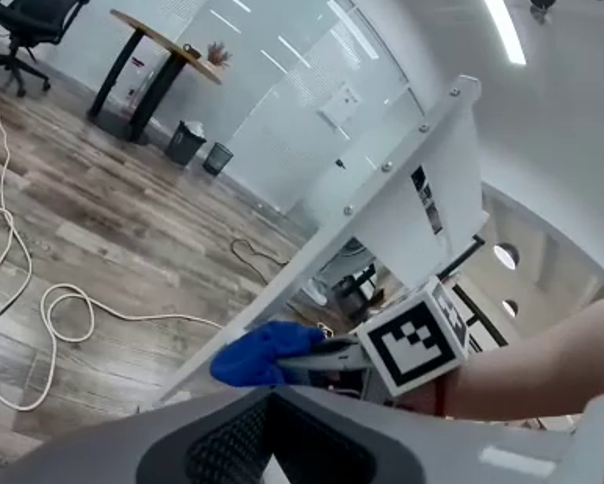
Operator: Kindly provide the distance between the surface at <100, 273> and the surface at <365, 224>.
Robot: Best guess: 79.4 centimeters.
Operator: Depth of the surface at <482, 240> from the viewer?
Robot: About 155.1 centimeters from the camera.
Operator: Which is nearer to us in this shot, the surface at <404, 375> or the surface at <66, 353>?
Robot: the surface at <404, 375>
